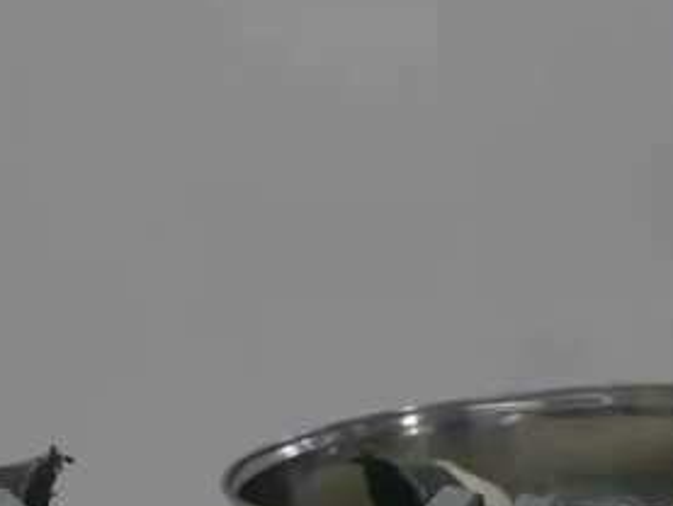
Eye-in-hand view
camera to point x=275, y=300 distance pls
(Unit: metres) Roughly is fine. 0.73 metres.
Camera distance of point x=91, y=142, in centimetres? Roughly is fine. 68 centimetres.
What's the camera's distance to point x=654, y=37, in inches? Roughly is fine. 33 inches.
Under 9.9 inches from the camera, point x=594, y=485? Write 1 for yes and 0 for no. 0
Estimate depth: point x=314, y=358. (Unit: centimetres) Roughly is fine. 74 centimetres.
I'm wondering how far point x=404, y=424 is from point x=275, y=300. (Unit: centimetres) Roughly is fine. 23 centimetres.
